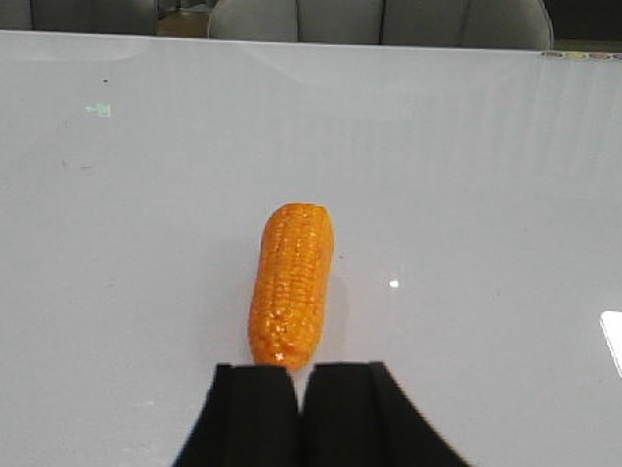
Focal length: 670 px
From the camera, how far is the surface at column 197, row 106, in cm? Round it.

Around 67 cm.

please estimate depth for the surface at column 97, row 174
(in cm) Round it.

Roughly 54 cm from the viewpoint.

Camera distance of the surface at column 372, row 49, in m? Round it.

That's 0.84 m.

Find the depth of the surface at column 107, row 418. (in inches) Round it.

Around 13 in.

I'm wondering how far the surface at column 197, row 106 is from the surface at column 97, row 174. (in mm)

They're about 167 mm apart.

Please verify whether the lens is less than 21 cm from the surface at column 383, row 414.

yes

